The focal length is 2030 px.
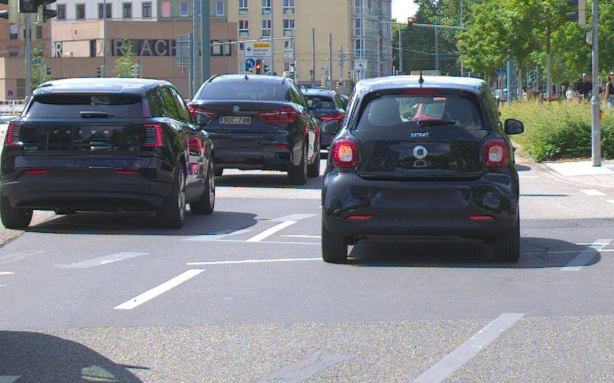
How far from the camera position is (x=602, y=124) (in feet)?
132

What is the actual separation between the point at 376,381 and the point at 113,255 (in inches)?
293

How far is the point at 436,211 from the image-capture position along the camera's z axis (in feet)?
52.8

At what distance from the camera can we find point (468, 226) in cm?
1605

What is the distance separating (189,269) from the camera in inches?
637

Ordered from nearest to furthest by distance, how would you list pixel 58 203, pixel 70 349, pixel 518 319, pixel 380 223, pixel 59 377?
pixel 59 377
pixel 70 349
pixel 518 319
pixel 380 223
pixel 58 203

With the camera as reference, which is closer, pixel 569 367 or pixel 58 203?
pixel 569 367

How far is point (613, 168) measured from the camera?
3537 cm

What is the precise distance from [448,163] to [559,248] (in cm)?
248

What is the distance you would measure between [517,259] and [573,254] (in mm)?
1186

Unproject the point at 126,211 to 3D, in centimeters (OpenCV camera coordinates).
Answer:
(-177, 19, 2013)

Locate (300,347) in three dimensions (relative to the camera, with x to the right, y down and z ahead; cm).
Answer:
(-3, 86, 1139)

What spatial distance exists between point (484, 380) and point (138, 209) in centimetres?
1011

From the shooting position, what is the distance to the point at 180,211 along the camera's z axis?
20103 mm

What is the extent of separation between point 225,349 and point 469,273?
4.77 meters

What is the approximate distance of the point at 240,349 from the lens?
1139cm

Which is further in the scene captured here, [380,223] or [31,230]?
[31,230]

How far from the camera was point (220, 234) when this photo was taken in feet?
64.3

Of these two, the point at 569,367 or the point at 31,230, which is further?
the point at 31,230

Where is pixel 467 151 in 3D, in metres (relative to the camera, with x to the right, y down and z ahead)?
(1.26, -0.31, 16.00)

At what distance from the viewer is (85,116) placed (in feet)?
64.8

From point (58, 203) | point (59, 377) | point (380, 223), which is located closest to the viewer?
point (59, 377)

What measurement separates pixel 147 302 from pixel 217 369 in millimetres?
3137
